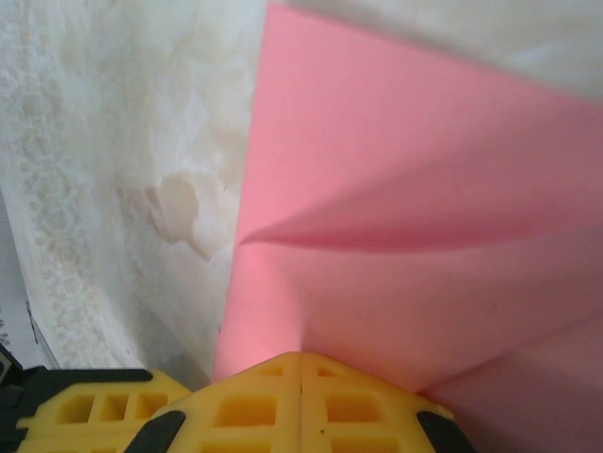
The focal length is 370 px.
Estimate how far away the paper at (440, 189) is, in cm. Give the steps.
True size ~ 5.8 cm
Edges: (410, 391), (460, 61)
Size in the image = sqrt((460 - 410)**2 + (391 - 61)**2) = 334 px
Distance from the camera = focal length * true size / size in the image = 370 * 5.8 / 334 = 6.4 cm
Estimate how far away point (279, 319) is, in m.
0.097
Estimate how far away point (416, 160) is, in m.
0.061
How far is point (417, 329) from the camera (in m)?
0.068
